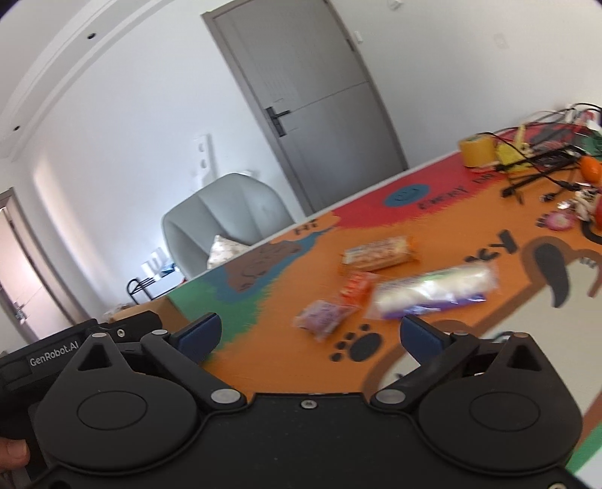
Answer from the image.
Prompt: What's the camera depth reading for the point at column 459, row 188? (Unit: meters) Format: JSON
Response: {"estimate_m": 0.43}

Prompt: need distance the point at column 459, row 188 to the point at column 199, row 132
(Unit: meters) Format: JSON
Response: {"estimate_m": 1.86}

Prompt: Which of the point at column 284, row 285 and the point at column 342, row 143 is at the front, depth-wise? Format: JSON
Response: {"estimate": "point at column 284, row 285"}

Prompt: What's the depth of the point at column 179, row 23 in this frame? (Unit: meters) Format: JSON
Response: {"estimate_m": 1.41}

